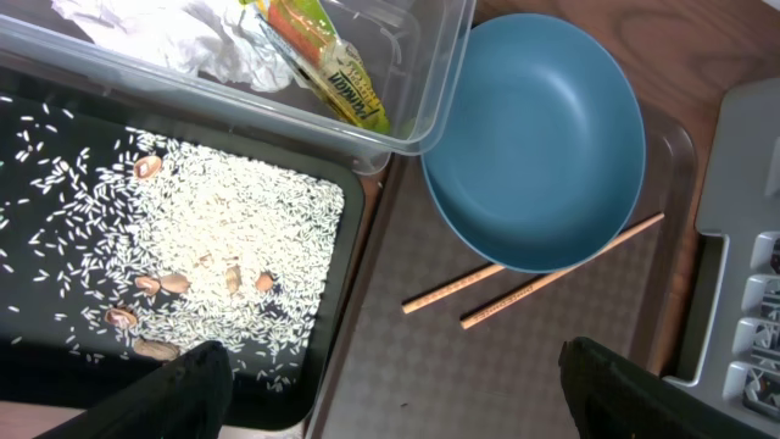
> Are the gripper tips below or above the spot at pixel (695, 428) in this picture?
Above.
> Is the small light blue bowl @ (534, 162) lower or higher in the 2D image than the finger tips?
Higher.
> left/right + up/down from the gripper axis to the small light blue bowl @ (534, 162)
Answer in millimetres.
Right by 128 mm, then down by 39 mm.
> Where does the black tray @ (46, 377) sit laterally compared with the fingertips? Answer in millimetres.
Left by 227 mm.
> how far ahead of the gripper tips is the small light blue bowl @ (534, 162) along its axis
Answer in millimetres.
Approx. 274 mm.
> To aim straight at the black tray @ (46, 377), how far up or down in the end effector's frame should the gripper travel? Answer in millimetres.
Down by 134 mm.
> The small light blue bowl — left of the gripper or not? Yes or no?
No.
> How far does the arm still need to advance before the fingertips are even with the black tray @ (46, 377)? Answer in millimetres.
Approx. 114 mm.
